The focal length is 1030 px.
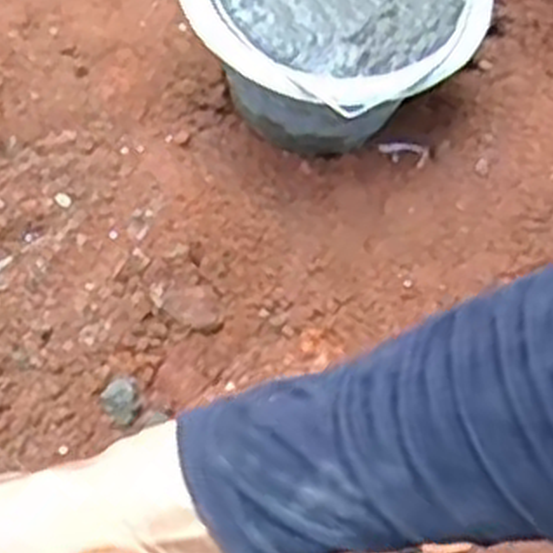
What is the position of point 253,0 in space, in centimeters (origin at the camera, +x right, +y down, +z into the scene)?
(-1.8, -21.7, 80.0)

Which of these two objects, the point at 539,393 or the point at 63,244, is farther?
the point at 63,244

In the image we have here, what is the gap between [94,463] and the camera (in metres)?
0.432

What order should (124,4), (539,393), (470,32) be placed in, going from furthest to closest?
(124,4) → (470,32) → (539,393)

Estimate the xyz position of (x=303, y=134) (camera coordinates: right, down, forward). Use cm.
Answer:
(2.3, -12.2, 88.4)

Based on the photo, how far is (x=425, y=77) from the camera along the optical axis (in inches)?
30.91

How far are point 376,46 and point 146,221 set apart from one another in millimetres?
237

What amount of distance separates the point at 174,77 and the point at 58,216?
0.561 ft

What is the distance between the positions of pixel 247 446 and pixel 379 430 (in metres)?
0.055

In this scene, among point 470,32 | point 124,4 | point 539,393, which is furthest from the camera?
point 124,4

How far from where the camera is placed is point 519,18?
1029mm

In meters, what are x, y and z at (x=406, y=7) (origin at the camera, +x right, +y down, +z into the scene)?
(0.104, -0.215, 0.814)

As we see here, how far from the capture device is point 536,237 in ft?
2.825

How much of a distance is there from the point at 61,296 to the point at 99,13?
0.304 meters

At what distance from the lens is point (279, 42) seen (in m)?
0.786

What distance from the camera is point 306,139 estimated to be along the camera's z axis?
0.904 m

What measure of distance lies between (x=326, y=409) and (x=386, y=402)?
2.6 centimetres

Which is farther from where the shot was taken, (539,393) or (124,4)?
(124,4)

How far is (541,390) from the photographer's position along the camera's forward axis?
360 mm

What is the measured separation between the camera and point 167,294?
2.634ft

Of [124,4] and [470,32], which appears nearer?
[470,32]

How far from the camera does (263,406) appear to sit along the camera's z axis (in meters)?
0.415

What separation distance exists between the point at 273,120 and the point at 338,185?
0.084m
